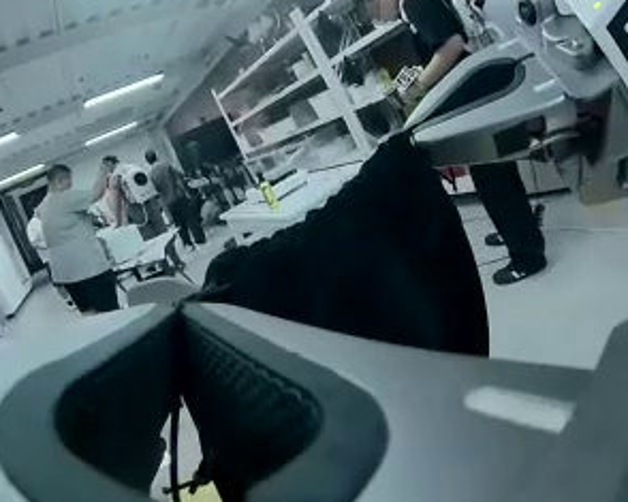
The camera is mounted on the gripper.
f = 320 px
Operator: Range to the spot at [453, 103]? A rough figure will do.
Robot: 9 in
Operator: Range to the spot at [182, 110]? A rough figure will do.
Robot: 167 in
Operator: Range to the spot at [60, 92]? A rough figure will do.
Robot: 113 in
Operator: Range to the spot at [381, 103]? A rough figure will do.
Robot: 107 in
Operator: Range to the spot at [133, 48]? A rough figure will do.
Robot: 112 in
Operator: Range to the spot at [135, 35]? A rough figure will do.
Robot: 102 in
